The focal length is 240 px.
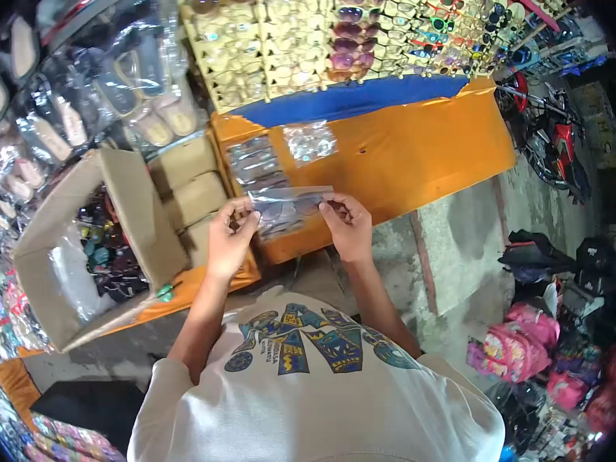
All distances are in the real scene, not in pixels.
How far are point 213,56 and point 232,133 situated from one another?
258 millimetres

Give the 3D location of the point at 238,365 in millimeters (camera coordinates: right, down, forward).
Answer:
(-73, 141, 213)

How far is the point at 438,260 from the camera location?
1.471m

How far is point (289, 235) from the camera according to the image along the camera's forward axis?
0.736 m

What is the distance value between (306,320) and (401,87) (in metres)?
0.877

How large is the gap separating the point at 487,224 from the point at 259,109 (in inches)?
71.37

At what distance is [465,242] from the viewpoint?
1.494 m

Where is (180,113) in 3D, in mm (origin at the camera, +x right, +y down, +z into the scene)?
(-326, -306, 493)

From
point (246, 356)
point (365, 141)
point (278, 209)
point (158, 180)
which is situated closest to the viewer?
point (246, 356)

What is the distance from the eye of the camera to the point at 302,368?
20.5 centimetres

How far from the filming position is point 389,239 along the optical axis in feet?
5.024

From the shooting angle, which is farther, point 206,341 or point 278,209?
point 278,209

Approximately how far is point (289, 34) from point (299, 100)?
24.9cm

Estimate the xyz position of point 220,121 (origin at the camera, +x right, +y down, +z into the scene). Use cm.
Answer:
(-26.3, -33.3, 63.0)

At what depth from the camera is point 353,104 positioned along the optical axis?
74.2 cm

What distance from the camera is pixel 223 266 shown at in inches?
13.66

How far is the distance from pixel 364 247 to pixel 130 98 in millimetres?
525

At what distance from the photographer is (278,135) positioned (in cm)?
71.2

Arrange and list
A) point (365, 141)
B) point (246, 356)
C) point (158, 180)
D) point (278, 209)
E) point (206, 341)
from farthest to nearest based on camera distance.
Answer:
point (365, 141)
point (158, 180)
point (278, 209)
point (206, 341)
point (246, 356)

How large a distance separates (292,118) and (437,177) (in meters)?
0.577

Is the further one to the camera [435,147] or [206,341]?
[435,147]

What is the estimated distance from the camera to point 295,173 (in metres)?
0.725
